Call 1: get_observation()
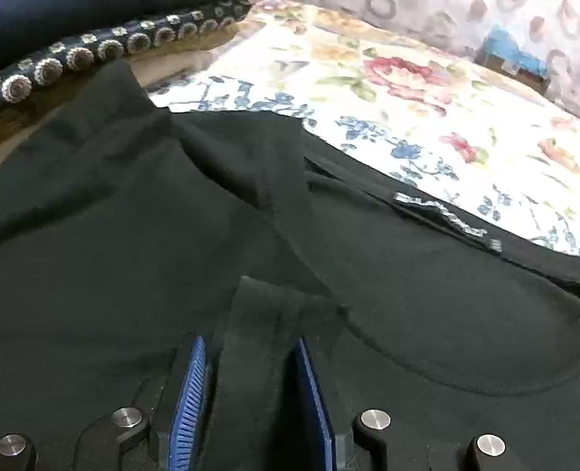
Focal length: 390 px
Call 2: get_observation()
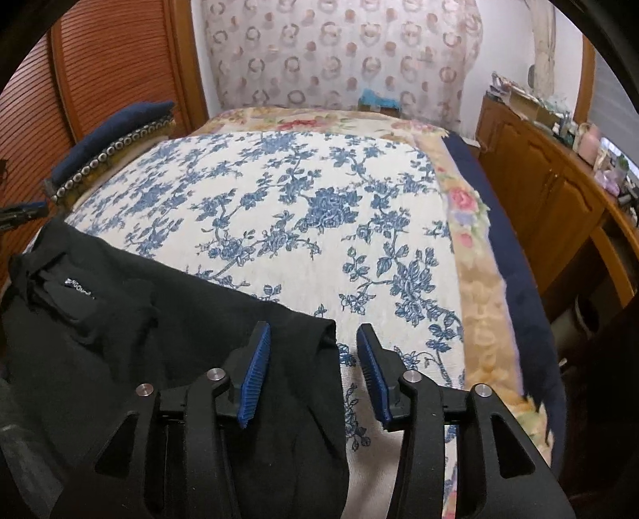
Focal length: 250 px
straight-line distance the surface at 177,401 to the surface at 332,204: 189mm.
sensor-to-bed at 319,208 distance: 210mm.
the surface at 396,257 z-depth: 171mm.
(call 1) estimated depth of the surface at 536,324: 143mm.
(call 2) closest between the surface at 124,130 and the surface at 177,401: The surface at 177,401.
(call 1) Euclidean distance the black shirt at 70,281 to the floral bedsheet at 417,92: 927mm.
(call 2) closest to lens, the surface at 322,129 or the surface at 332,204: The surface at 332,204.
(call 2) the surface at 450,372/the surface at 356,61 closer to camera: The surface at 450,372.
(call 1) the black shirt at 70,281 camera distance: 130mm.
